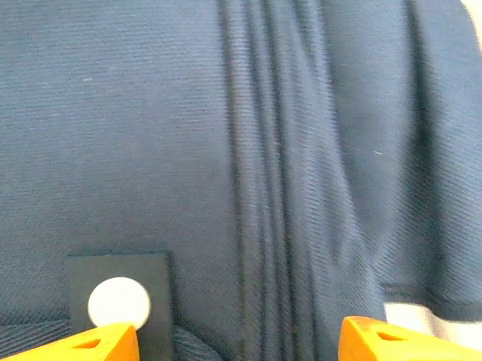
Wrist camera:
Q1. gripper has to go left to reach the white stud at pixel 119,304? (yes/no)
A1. Yes.

